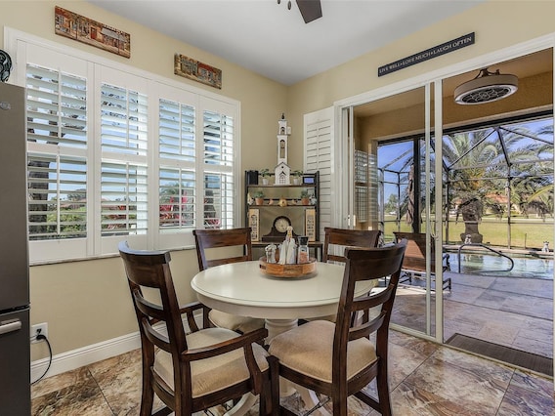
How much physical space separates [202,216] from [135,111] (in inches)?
44.9

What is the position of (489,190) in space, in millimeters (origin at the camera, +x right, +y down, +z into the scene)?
(2443, -198, 3377)

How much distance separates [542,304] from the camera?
349 centimetres

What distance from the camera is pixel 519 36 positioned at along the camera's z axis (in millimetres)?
2146

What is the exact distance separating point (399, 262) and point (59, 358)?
2.49 m

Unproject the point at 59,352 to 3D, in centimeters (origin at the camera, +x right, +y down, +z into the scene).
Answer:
(-163, 107, 216)

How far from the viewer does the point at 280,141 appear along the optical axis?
3217 millimetres

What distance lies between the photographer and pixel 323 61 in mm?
3221

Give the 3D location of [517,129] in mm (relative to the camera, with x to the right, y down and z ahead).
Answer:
(2473, -812, 3016)

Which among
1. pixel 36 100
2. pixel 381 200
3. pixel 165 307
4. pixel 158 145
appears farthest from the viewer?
pixel 381 200

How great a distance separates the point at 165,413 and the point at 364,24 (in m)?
3.21

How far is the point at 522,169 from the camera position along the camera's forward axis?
308 cm

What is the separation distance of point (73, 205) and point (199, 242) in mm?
985

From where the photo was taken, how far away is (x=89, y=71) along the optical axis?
229 centimetres

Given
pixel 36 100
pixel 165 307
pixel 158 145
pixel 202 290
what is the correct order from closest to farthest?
1. pixel 165 307
2. pixel 202 290
3. pixel 36 100
4. pixel 158 145

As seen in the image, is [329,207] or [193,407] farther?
[329,207]

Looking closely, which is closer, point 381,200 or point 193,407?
point 193,407

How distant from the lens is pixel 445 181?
107 inches

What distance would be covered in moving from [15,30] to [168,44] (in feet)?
3.75

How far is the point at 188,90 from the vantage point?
2890 mm

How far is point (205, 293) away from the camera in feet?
4.84

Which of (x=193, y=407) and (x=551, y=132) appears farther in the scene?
(x=551, y=132)

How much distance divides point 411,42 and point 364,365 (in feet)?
9.13
